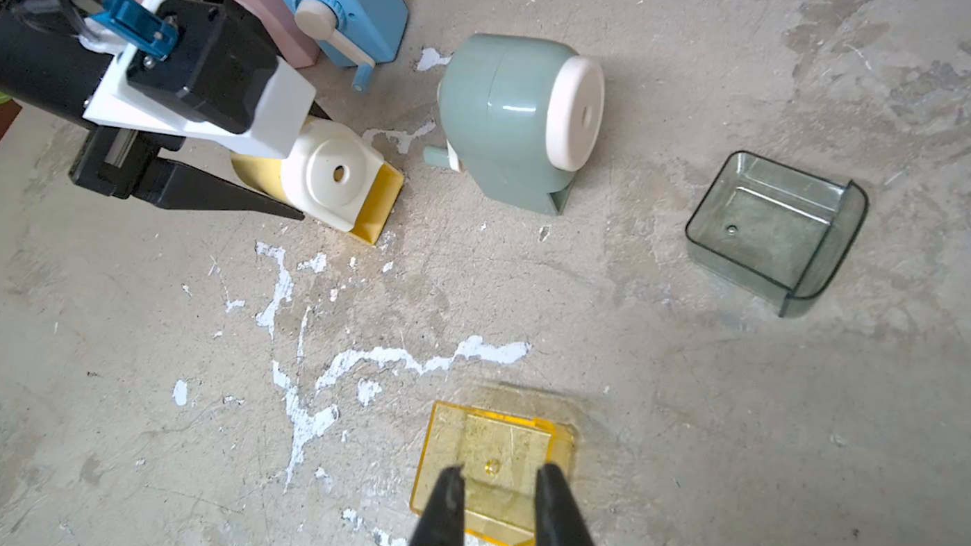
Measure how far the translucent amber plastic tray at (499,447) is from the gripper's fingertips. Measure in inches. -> 5.4in
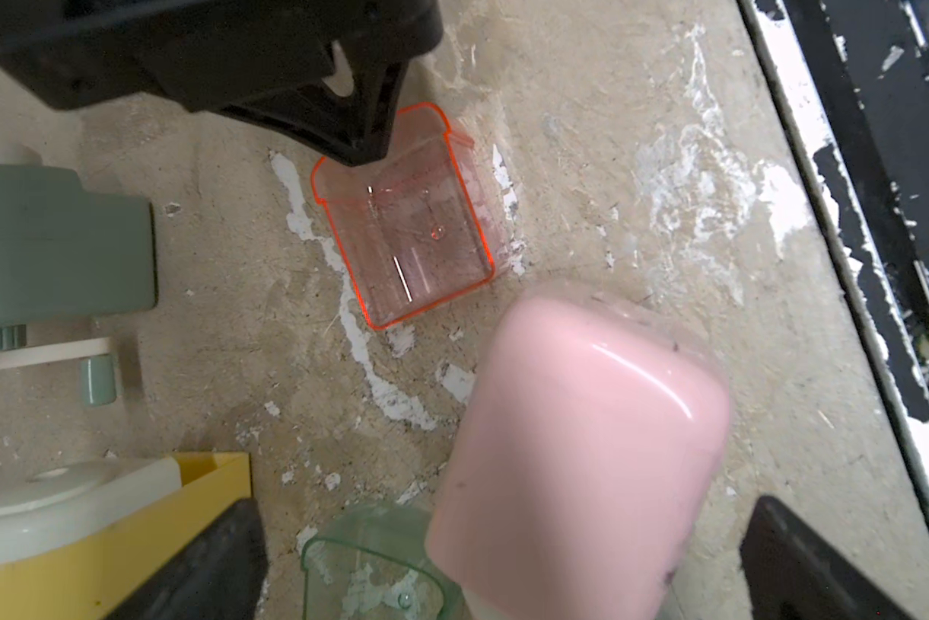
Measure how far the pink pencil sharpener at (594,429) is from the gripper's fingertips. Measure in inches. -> 0.9in
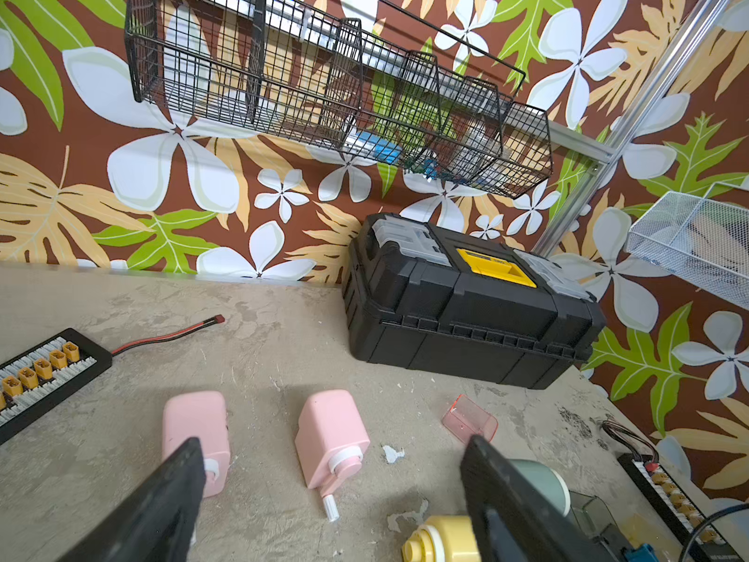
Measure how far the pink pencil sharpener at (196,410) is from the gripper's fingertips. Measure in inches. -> 9.5in
